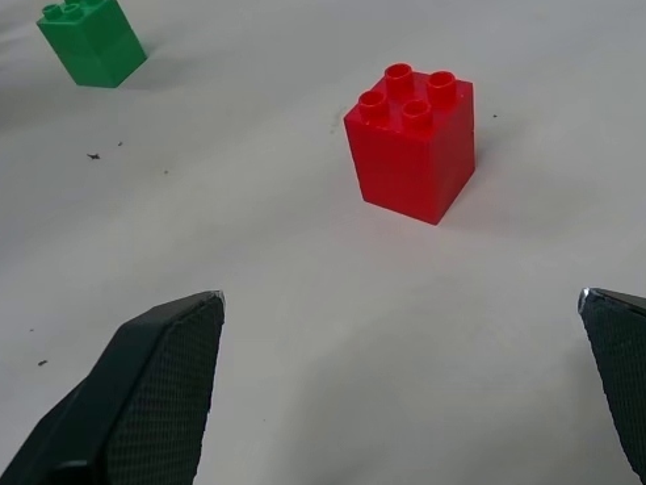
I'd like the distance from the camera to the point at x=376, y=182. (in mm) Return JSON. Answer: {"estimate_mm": 169}
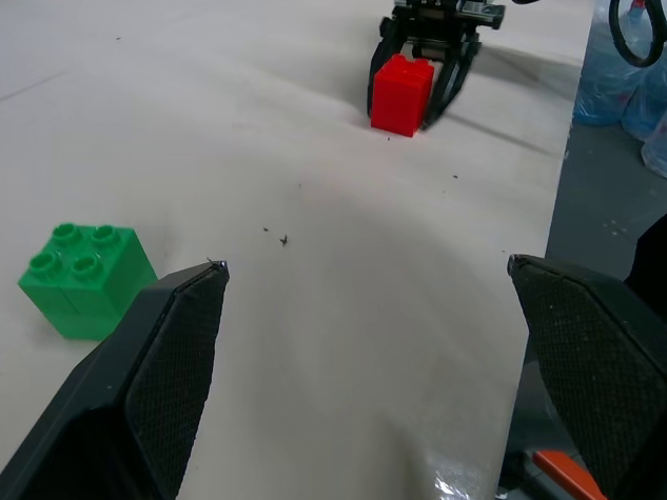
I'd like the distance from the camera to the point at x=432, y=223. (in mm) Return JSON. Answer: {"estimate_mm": 222}
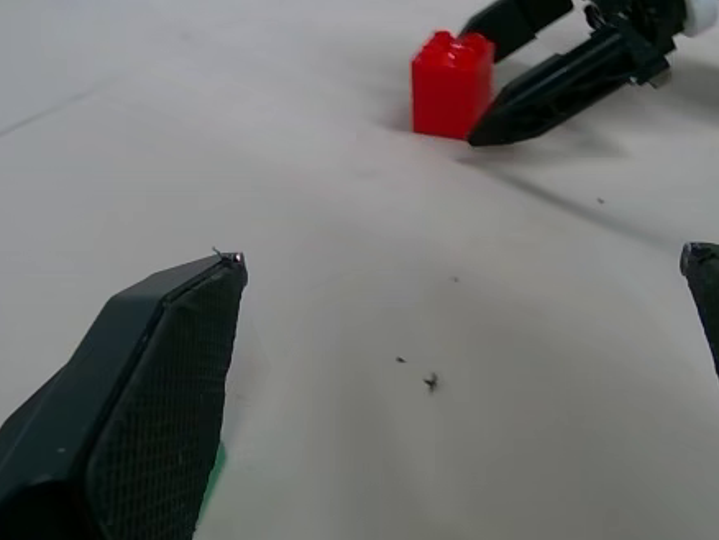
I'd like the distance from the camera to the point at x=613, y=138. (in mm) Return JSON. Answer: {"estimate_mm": 289}
